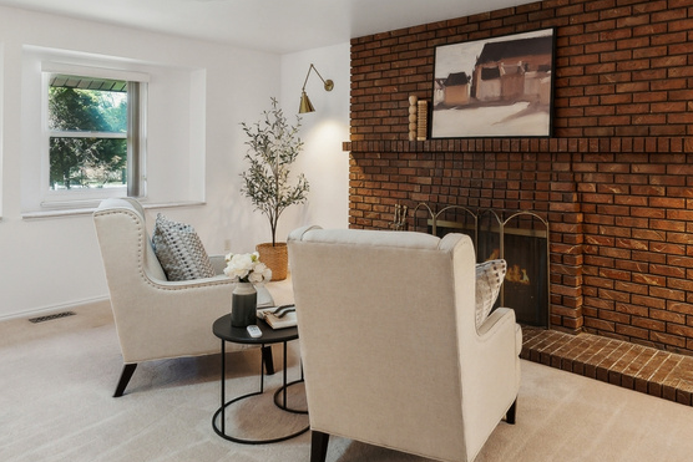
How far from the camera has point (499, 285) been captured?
2262 mm

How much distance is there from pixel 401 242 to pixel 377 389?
1.93 feet

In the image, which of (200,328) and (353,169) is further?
(353,169)

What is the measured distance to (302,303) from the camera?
2109 mm

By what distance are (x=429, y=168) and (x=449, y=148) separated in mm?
346

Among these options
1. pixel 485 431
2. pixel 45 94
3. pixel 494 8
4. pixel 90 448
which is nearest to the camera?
pixel 485 431

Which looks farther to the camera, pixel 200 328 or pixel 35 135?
pixel 35 135

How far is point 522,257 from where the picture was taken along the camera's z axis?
399 cm

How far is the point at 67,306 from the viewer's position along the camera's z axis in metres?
4.80

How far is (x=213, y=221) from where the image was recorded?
570cm

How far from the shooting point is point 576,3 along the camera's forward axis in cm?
345

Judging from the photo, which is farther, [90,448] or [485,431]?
[90,448]

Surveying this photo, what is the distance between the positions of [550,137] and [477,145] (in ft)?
1.90

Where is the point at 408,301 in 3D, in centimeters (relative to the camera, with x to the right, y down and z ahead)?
(21, 23, 188)

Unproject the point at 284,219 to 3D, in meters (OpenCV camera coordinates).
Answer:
(-0.64, -0.15, 6.03)

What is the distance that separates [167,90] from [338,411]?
427 cm

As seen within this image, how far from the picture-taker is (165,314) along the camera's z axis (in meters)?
3.04

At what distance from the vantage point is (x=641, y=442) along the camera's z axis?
2.51m

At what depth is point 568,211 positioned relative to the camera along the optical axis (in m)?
3.68

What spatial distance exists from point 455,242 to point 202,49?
14.3 ft

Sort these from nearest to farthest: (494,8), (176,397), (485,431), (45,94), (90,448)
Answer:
(485,431)
(90,448)
(176,397)
(494,8)
(45,94)

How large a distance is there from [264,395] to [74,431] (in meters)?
0.87

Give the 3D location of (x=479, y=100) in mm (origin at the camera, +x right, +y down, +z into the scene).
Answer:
(1039, -1023, 4121)
